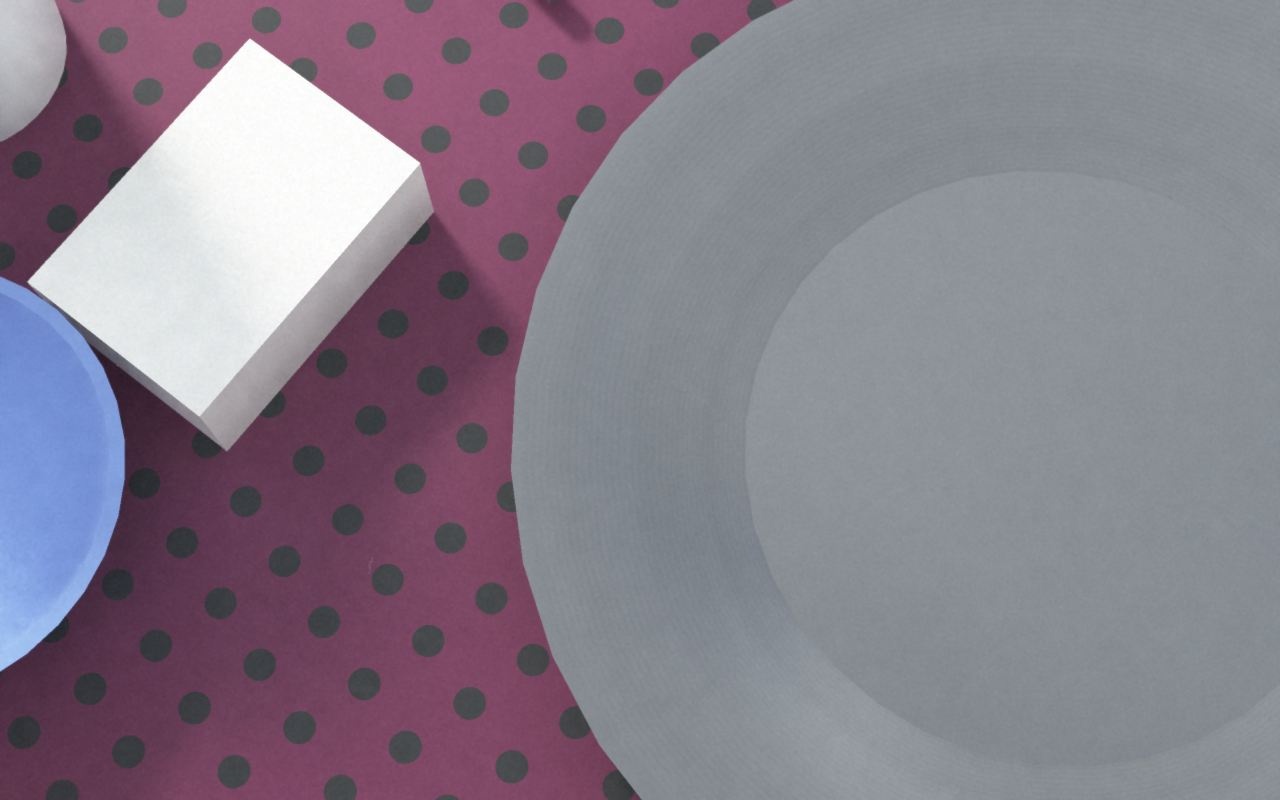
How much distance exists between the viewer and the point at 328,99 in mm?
409

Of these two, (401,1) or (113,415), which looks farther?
(401,1)

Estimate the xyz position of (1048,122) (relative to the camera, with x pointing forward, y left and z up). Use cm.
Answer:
(42.5, -8.8, 6.0)

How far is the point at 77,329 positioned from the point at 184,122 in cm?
4.9

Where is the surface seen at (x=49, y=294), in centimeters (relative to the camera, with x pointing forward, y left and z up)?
(39.7, 11.9, 2.1)

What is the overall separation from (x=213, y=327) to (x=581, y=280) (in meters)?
0.075

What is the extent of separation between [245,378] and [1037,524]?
0.536 ft

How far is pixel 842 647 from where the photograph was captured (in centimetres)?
39.7

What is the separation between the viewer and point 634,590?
39.1cm

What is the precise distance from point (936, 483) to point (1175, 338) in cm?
6.0

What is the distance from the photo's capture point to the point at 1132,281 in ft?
1.373

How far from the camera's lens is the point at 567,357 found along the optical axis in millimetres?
403

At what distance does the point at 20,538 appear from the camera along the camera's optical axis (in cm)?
40.5

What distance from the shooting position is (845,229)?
0.422m

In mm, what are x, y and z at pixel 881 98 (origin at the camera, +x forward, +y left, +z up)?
(424, -52, 65)

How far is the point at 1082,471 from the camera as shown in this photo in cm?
40.7

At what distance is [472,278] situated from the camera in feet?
1.393

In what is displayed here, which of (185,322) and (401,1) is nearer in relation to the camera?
(185,322)

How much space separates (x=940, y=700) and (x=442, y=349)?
0.416 feet

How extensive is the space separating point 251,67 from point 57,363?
0.239ft

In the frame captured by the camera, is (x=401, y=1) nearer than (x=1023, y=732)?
No
